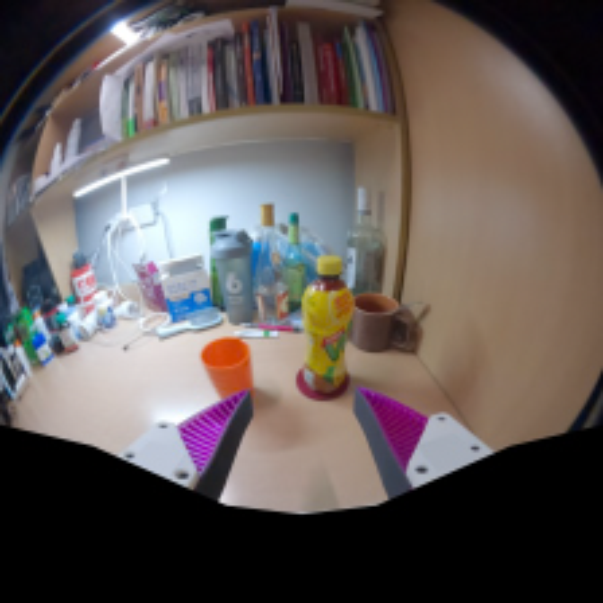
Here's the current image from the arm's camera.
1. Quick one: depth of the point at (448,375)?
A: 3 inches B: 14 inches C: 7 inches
B
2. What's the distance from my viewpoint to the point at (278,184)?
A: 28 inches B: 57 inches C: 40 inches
A
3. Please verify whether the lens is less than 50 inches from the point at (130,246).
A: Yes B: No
A
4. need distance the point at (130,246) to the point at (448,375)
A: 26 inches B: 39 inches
B
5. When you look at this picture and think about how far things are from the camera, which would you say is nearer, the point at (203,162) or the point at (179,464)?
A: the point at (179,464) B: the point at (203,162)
A
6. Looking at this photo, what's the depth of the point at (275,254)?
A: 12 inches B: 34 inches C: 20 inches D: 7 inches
C
